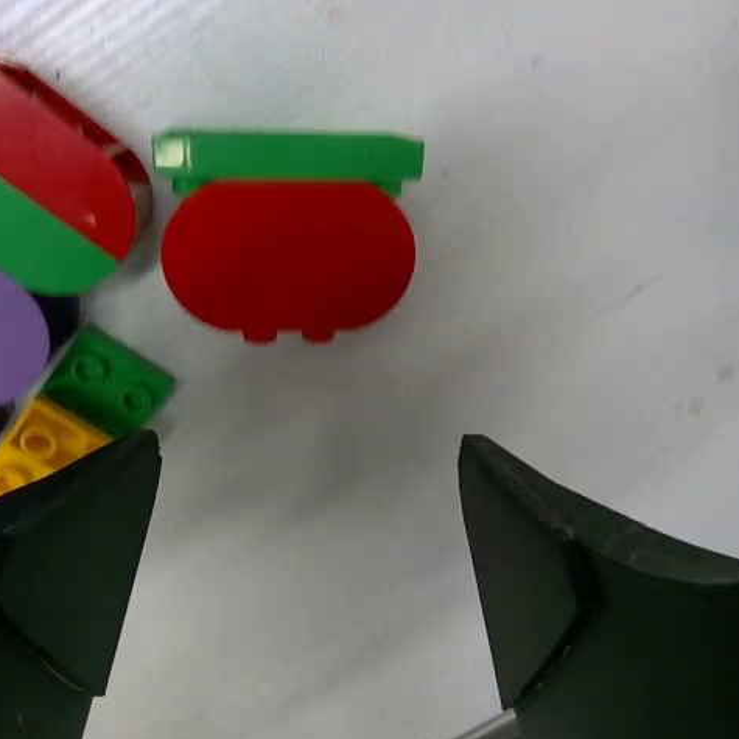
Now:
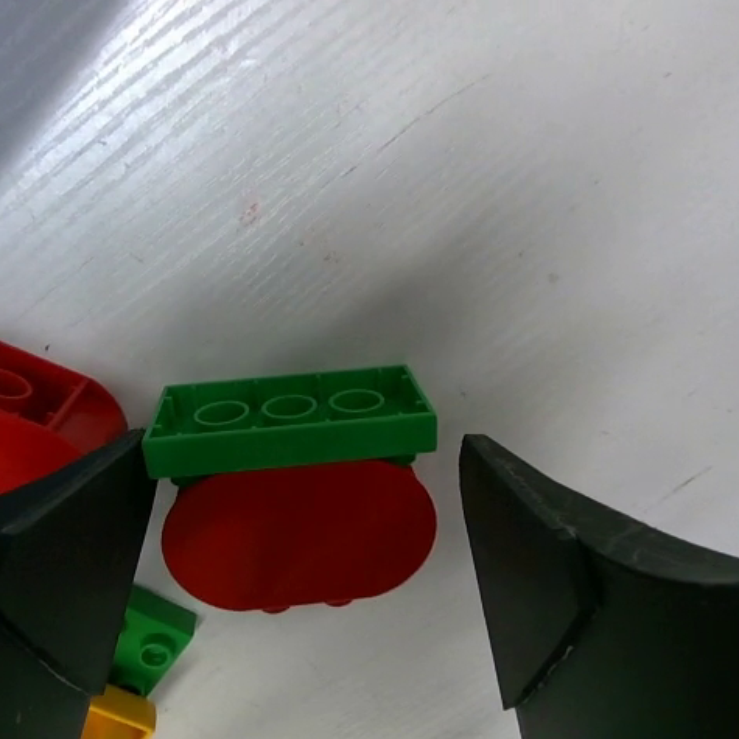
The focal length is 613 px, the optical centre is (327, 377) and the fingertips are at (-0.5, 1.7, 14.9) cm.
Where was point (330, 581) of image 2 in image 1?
[312, 309]
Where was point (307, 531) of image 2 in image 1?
[296, 252]
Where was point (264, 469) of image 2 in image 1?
[263, 180]
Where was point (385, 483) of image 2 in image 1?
[371, 212]
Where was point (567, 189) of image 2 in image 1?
out of view
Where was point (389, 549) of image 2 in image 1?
[370, 283]
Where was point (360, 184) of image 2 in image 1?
out of view
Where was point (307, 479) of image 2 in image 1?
[302, 197]
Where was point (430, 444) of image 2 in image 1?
[415, 171]
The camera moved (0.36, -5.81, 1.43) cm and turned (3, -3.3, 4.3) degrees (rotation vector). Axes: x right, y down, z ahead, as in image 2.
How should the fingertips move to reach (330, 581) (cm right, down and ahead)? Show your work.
Match in image 1: (312, 309)
Lens distortion: small
Corrected for the turn = (312, 309) rotated by (-3, 3.3, -4.3) degrees = (343, 341)
Shift in y = 341 - 581 = -240 px
Pixels from centre = 341 - 377 = -36 px
Depth = (focal length * move down - pixels from centre * move ahead) / shift = (613 * (-5.81) - (-36) * 1.43) / (-240) = (-3561.53 - (-51.48)) / (-240) = -3510.05 / (-240) = 14.6 cm
Right of the camera = (x - centre x) * depth / focal length = (330 - 327) * 14.6 / 613 = 0.1 cm
Down from the camera = (y - centre y) * depth / focal length = (581 - 377) * 14.6 / 613 = 4.9 cm
Offset = (right, down, depth) - fingertips = (0.1, 4.9, 14.6) - (-0.5, 1.7, 14.9) = (0.6, 3.2, -0.3) cm
Is that point where the fingertips would close? maybe
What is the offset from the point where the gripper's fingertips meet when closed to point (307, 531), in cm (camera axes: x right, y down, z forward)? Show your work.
Match in image 1: (296, 252)
Lens distortion: small
Corrected for the turn = (296, 252) rotated by (-3, 3.3, -4.3) degrees = (323, 287)
Shift in y = 287 - 531 = -244 px
Pixels from centre = 287 - 377 = -90 px
Depth = (focal length * move down - pixels from centre * move ahead) / shift = (613 * (-5.81) - (-90) * 1.43) / (-244) = (-3561.53 - (-128.7)) / (-244) = -3432.83 / (-244) = 14.1 cm
Right of the camera = (x - centre x) * depth / focal length = (307 - 327) * 14.1 / 613 = -0.5 cm
Down from the camera = (y - centre y) * depth / focal length = (531 - 377) * 14.1 / 613 = 3.5 cm
Offset = (right, down, depth) - fingertips = (-0.5, 3.5, 14.1) - (-0.5, 1.7, 14.9) = (0.0, 1.8, -0.8) cm
Is that point where the fingertips would close? yes
